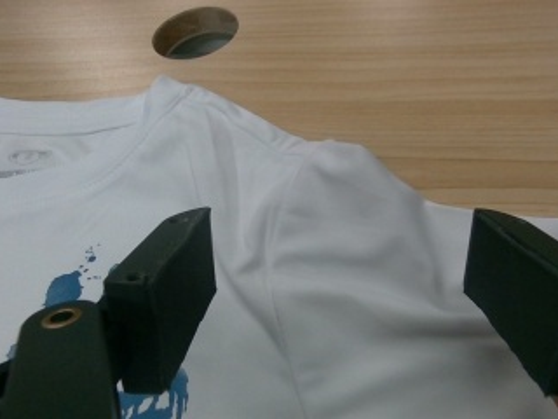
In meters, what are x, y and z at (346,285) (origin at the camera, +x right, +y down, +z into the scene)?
(0.019, 0.021, 0.104)

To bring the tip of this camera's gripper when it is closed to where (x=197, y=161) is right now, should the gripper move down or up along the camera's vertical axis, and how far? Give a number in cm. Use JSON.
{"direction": "up", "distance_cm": 2.7}

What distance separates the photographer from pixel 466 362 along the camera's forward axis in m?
0.107

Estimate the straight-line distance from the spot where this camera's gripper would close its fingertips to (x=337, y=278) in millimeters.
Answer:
14

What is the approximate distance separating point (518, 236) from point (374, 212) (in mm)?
50

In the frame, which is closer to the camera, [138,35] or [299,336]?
[299,336]

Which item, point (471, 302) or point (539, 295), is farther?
point (471, 302)

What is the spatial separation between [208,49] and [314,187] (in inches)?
5.45

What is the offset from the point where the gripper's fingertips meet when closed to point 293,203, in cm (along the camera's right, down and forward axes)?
(-1.3, -0.9, 2.2)

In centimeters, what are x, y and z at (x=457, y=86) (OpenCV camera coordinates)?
(8.1, -5.6, 16.5)

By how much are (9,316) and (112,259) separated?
0.039 metres

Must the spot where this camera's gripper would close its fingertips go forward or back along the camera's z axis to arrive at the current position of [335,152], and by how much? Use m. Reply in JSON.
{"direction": "forward", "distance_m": 0.037}

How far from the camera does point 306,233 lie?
121 mm

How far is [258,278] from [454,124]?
0.103 metres

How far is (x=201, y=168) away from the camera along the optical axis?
164mm

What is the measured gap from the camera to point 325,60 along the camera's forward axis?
0.621ft

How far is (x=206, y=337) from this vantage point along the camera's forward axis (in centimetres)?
12.5

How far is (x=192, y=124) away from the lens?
0.179 metres

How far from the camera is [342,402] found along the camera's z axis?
0.108 m

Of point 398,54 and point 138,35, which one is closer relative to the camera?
point 398,54

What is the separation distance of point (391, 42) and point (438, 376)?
157mm

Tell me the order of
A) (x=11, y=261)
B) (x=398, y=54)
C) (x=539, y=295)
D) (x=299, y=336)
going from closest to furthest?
1. (x=539, y=295)
2. (x=299, y=336)
3. (x=11, y=261)
4. (x=398, y=54)

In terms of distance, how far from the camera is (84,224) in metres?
0.159

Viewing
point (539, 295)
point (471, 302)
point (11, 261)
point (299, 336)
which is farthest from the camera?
point (11, 261)

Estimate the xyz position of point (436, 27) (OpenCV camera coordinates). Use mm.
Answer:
(82, -94, 189)

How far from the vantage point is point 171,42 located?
0.763 ft
